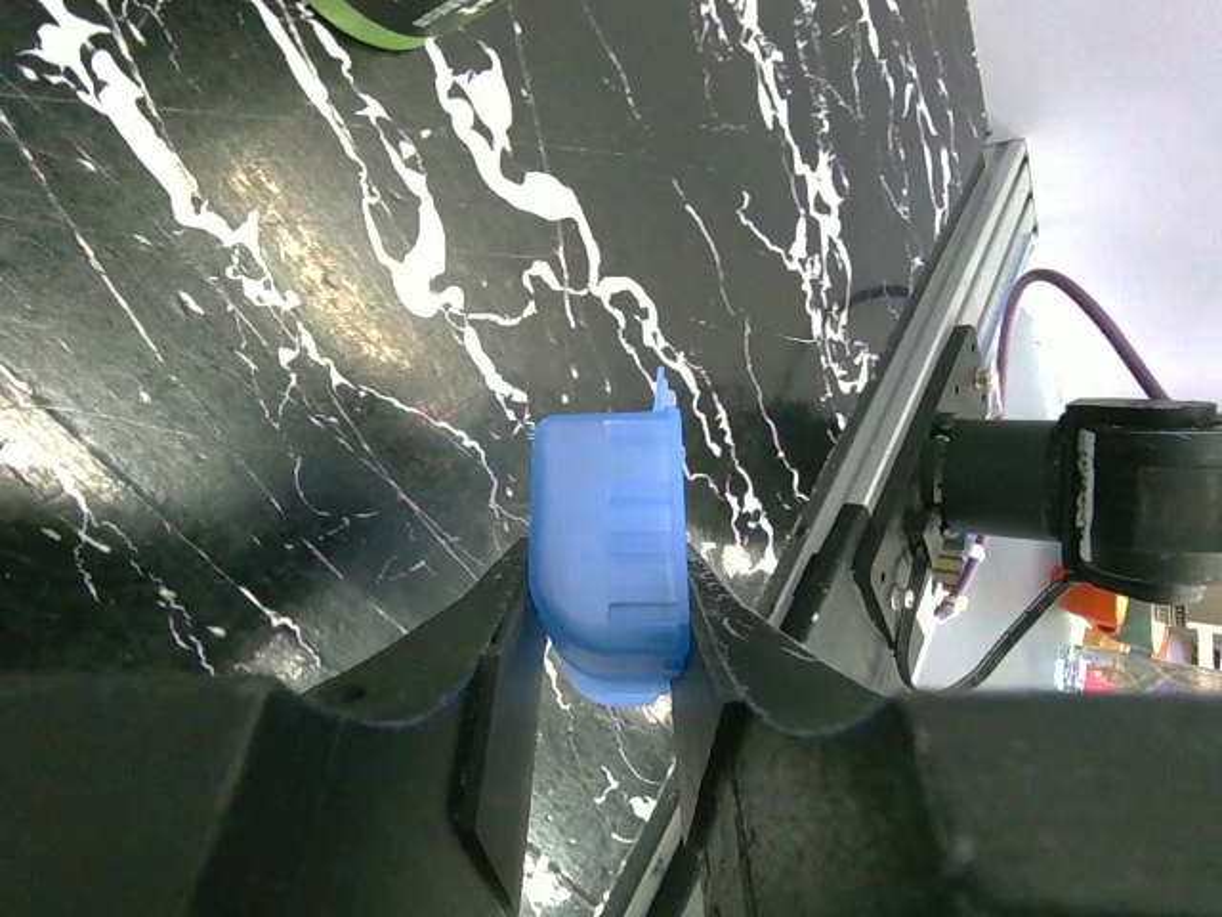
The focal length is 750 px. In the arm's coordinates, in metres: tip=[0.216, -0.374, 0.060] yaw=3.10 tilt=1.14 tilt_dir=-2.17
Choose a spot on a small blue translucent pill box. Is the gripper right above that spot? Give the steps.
Small blue translucent pill box: at (608, 514)
Where the gripper would land: (456, 544)
Offset right in the picture ≈ -0.031 m, after correcting for the viewing angle (in raw pixels, the point is right of the landing spot)
Offset up in the picture ≈ 0.012 m
Picture right, in the arm's axes = (cos(yaw), sin(yaw)) = (cos(3.10), sin(3.10)) = (-0.999, 0.042)
Picture up, in the arm's axes = (-sin(yaw), cos(yaw)) = (-0.042, -0.999)
Move = offset right × picture right + offset up × picture up = -0.031 × (-0.999, 0.042) + 0.012 × (-0.042, -0.999) = (0.030, -0.013) m
Goal = tip + move = (0.216, -0.374) + (0.030, -0.013) = (0.246, -0.387) m
Distance to move = √(0.030² + (-0.013)²) = 0.033 m
Lined up (within 0.02 m)? 0.033 ≥ 0.02, so no
